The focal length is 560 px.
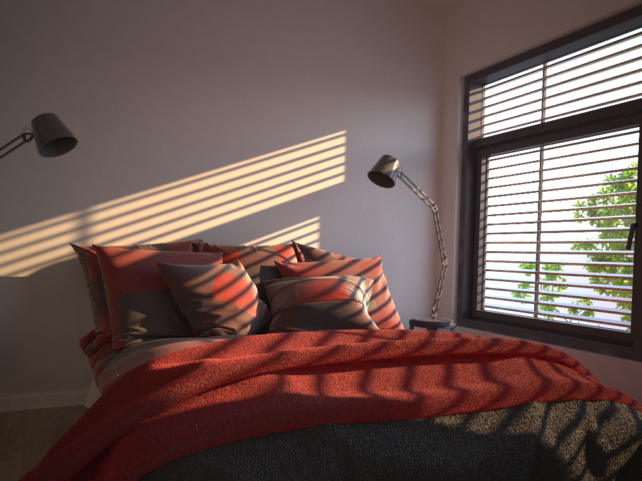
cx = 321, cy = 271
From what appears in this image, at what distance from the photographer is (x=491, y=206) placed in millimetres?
4210

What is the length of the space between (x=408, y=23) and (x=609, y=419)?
3350 mm

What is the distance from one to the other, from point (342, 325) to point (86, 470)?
152 cm

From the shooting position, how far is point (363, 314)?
292cm

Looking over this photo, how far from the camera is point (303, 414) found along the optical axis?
158 centimetres

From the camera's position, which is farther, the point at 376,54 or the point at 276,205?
the point at 376,54

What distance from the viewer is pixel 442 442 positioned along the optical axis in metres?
1.71

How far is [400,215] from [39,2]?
2.75m

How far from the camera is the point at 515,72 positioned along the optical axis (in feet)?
13.1

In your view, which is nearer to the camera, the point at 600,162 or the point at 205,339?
the point at 205,339

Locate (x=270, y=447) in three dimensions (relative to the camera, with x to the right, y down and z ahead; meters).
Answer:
(-0.14, 0.48, 1.50)

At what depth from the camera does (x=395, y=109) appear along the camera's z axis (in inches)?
168

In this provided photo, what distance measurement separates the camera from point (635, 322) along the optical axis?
3030 millimetres

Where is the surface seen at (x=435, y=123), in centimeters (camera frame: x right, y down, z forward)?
(91, -118, 443)

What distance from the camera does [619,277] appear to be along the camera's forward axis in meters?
3.26

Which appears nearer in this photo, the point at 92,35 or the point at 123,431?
the point at 123,431

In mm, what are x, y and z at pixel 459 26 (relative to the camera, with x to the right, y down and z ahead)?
(1072, -1889, 4286)

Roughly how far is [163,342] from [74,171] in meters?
1.40

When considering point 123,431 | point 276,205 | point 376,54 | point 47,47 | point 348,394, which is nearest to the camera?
point 123,431

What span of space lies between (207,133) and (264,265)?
98 centimetres

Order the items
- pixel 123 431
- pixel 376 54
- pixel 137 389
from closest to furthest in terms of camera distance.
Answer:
pixel 123 431 < pixel 137 389 < pixel 376 54

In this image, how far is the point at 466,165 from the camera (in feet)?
14.1

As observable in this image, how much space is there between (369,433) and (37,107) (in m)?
2.77
